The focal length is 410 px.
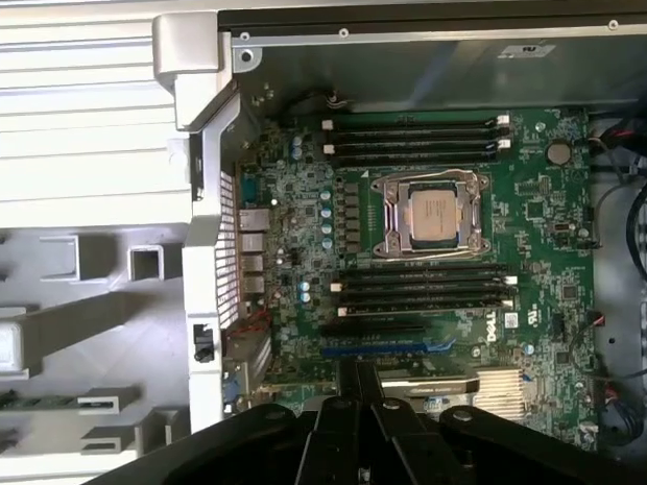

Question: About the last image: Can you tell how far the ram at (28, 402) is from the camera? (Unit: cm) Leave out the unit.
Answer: 36.4

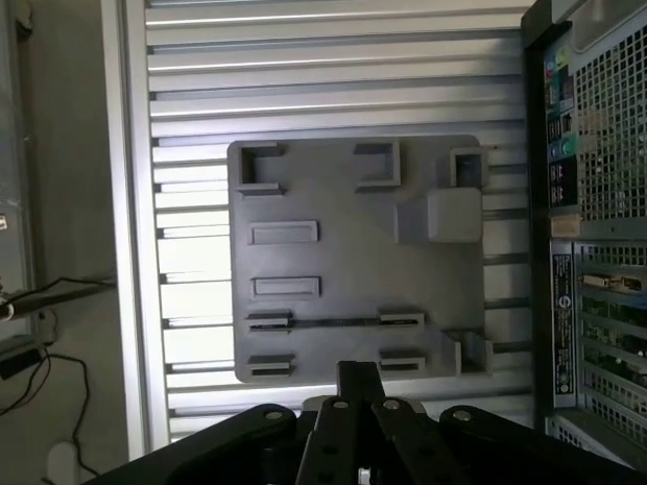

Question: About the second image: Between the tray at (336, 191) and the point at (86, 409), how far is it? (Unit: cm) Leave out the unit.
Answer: 129.2

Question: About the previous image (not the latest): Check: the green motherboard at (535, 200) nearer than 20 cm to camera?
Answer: no

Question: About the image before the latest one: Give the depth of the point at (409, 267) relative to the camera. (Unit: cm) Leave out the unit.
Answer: 35.4

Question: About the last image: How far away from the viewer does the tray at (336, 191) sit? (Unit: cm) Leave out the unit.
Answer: 35.1

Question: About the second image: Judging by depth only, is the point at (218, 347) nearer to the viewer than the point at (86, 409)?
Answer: yes

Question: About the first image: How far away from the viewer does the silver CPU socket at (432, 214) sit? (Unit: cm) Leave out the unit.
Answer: 35.0

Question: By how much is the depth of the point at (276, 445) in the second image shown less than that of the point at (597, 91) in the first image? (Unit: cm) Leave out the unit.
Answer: 22.3

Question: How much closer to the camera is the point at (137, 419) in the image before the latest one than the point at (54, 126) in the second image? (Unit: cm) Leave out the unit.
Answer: 86.5

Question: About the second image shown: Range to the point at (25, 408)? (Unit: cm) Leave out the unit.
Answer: 125.7

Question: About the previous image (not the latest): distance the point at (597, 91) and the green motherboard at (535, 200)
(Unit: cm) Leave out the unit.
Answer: 9.5

